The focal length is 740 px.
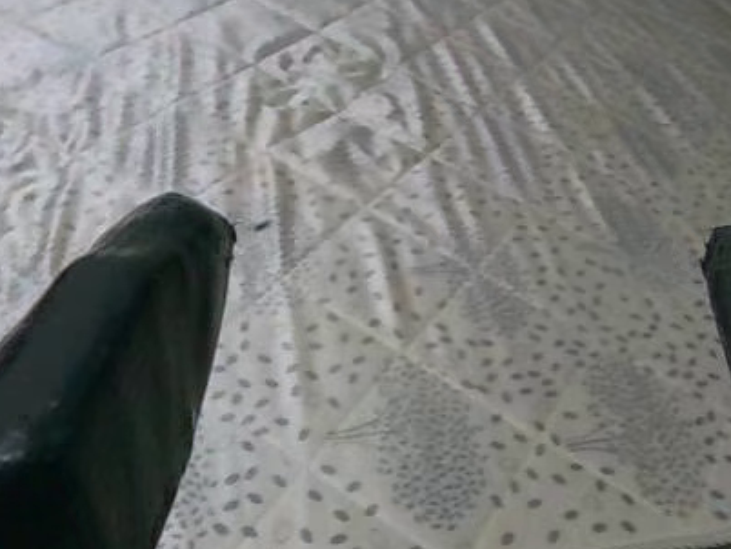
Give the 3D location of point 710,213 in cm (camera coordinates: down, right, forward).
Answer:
(-5.5, 31.4, 65.0)

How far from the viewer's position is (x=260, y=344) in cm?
48.1

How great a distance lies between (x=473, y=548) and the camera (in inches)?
16.35

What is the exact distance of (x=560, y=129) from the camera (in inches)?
27.41

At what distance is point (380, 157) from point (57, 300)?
0.565 m

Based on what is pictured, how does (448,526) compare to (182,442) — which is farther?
(448,526)

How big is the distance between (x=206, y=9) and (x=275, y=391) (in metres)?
0.449

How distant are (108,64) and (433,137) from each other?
0.295 metres

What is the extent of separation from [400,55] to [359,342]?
36.4 centimetres

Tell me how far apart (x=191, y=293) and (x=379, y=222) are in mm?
488

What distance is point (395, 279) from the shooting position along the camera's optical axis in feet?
1.754

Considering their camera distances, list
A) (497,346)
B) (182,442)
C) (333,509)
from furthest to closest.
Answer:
(497,346), (333,509), (182,442)

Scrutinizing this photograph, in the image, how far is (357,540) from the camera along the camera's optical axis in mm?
409

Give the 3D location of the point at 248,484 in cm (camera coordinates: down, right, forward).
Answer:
(11.3, -6.3, 42.1)

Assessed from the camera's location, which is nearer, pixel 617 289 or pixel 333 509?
pixel 333 509

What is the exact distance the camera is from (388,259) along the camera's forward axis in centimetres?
54.6

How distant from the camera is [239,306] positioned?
49.8cm

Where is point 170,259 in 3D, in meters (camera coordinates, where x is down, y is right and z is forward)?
(-0.002, -0.021, 0.081)

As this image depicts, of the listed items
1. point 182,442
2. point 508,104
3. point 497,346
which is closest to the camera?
point 182,442

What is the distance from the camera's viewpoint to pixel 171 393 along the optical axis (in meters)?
0.083

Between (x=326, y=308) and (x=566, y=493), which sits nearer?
(x=566, y=493)

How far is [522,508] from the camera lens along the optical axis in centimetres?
43.4

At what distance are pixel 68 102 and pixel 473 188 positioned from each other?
0.342 metres
